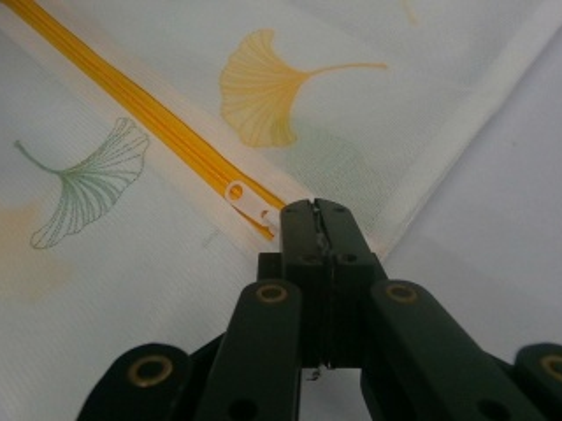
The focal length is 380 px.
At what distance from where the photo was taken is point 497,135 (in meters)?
0.13

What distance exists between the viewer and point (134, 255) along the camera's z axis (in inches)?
5.18

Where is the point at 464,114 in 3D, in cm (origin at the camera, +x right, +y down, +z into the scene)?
(6.4, -3.4, 13.3)

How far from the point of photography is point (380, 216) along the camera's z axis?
12.4 cm

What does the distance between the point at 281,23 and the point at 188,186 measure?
0.259ft

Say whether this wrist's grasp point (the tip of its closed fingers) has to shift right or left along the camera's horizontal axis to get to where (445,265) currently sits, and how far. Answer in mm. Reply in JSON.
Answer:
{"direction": "right", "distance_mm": 42}

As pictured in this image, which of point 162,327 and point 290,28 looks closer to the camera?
point 162,327

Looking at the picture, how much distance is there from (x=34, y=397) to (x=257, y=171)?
0.10 m

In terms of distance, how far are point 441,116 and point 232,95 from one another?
0.08 metres

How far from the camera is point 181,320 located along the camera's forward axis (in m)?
0.12

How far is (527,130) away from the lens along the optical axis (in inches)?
5.11

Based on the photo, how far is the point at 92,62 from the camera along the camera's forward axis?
6.45 inches

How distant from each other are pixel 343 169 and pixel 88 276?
9.5 cm

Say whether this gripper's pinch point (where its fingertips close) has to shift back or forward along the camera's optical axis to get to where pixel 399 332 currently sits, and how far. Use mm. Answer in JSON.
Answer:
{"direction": "back", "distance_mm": 55}

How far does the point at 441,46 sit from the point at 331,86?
4.5cm

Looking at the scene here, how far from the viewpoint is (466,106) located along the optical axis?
13.5 cm

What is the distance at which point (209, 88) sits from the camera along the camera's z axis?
0.491 ft

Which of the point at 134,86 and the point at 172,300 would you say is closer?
the point at 172,300

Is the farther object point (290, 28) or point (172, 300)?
point (290, 28)

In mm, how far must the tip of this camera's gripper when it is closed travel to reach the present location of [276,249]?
11

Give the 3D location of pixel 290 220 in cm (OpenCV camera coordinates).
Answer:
(0.2, 0.2, 9.3)

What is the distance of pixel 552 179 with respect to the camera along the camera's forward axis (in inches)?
4.85

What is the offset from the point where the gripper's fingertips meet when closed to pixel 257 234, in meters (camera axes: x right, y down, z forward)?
(-0.016, 0.001, 0.014)

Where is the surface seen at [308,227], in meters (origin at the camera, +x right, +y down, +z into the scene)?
(0.006, 0.004, 0.088)
